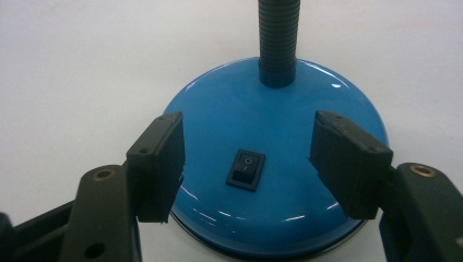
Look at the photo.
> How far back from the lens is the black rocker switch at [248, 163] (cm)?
Around 12 cm
